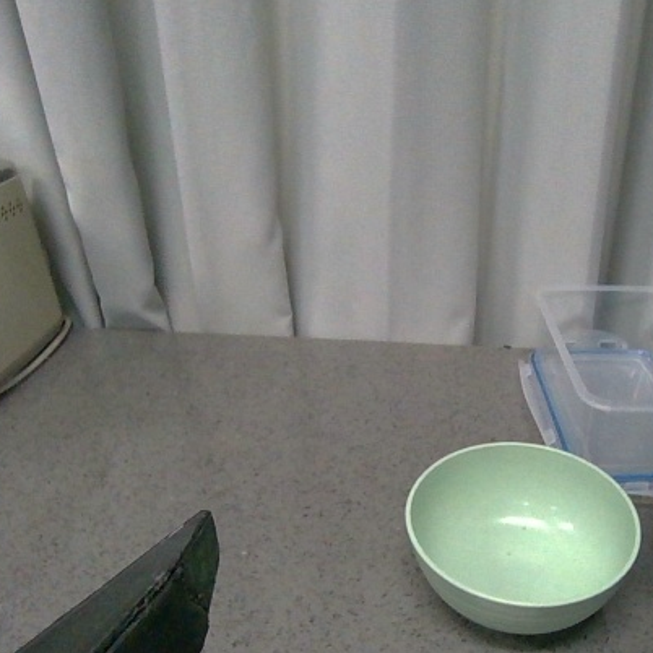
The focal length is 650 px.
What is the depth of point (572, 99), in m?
0.558
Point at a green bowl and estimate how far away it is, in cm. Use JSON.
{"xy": [523, 531], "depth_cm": 43.1}
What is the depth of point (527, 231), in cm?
62.3
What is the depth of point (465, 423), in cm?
56.3
